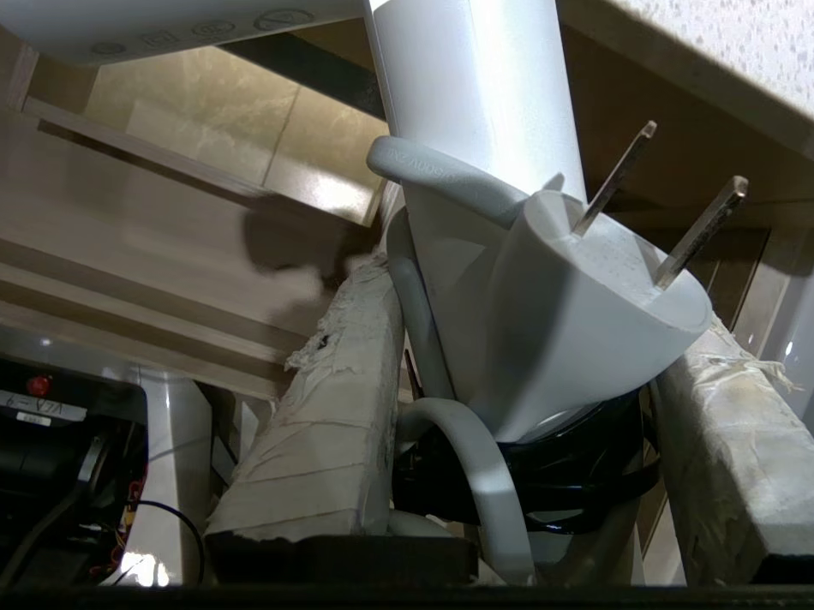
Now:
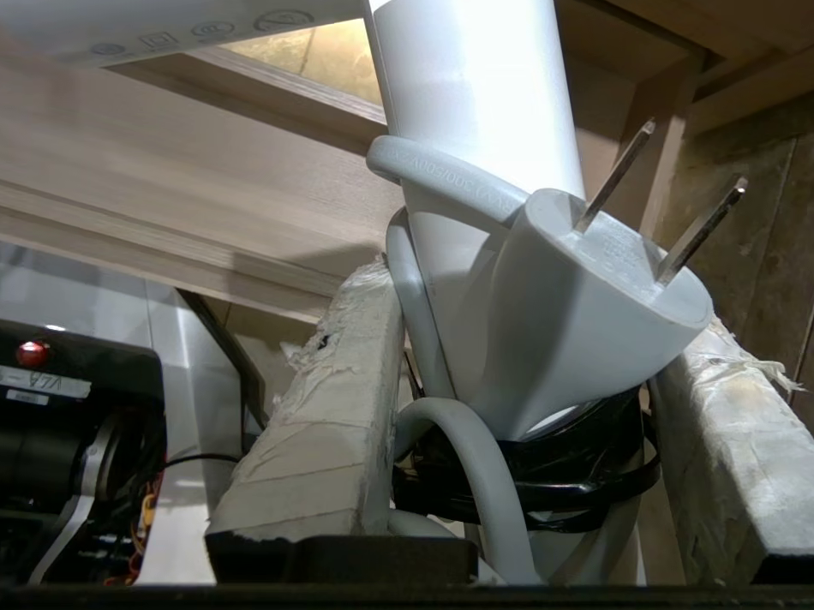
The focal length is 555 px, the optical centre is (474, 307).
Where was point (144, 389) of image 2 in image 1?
[131, 417]
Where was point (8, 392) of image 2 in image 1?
[18, 414]
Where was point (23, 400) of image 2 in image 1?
[29, 421]
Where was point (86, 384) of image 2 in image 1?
[82, 410]
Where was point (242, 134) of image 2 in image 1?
[229, 215]
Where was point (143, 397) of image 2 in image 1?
[130, 422]
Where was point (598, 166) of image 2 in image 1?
hidden
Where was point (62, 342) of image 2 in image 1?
[65, 377]
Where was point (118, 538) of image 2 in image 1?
[102, 528]
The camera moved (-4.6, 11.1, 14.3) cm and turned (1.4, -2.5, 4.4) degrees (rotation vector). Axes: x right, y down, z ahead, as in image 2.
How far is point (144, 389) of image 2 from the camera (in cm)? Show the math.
In image 1: (131, 417)
Lens distortion: small
Corrected for the turn = (131, 417) rotated by (-1.4, 2.5, -4.4) degrees = (171, 453)
Shift in y = 453 − 389 = 64 px
Pixels from centre = 453 − 307 = 146 px
Depth = (focal length × move down − pixels from centre × move ahead) ÷ shift = (555 × 11.1 − 146 × 14.3) ÷ 64 = (6160.5 − 2087.8) ÷ 64 = 4072.7 ÷ 64 = 63.6 cm
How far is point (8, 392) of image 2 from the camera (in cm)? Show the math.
In image 1: (18, 414)
Lens distortion: small
Corrected for the turn = (18, 414) rotated by (-1.4, 2.5, -4.4) degrees = (64, 457)
Shift in y = 457 − 392 = 65 px
Pixels from centre = 457 − 307 = 150 px
Depth = (focal length × move down − pixels from centre × move ahead) ÷ shift = (555 × 11.1 − 150 × 14.3) ÷ 65 = (6160.5 − 2145) ÷ 65 = 4015.5 ÷ 65 = 61.8 cm
